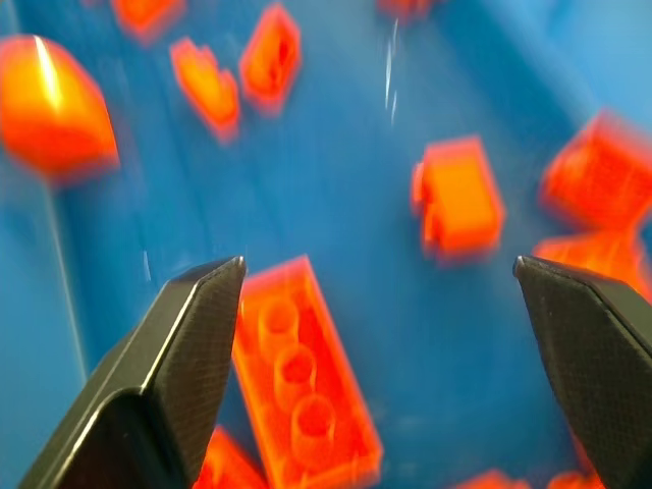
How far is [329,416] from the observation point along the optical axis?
117 millimetres

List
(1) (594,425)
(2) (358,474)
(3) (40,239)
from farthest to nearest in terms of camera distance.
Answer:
1. (3) (40,239)
2. (2) (358,474)
3. (1) (594,425)

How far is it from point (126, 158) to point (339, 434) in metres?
0.148

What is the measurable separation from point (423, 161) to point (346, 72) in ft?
0.201

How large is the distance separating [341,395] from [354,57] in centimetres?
16.0

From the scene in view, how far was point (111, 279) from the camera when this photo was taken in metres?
0.160

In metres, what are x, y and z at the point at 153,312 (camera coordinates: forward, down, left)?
(0.070, 0.012, 0.029)

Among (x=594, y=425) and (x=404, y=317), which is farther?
(x=404, y=317)

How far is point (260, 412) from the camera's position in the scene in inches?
4.61

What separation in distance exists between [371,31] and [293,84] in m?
0.052

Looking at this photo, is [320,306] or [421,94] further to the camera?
[421,94]

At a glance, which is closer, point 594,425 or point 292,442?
point 594,425

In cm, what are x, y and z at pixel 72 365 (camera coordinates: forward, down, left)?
(14.0, 4.3, 8.7)

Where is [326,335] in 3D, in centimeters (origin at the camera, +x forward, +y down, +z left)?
(12.8, 2.9, -0.2)

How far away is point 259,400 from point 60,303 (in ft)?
0.293

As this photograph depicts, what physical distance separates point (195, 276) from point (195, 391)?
0.022 meters

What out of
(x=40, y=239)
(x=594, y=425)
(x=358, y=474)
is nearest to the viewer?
(x=594, y=425)

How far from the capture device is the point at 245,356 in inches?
4.88

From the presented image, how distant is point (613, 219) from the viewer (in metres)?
0.143

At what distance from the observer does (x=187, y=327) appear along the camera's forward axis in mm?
68

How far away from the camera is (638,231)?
0.141m

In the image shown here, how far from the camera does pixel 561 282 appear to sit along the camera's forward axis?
83mm

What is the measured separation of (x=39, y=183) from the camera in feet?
0.546
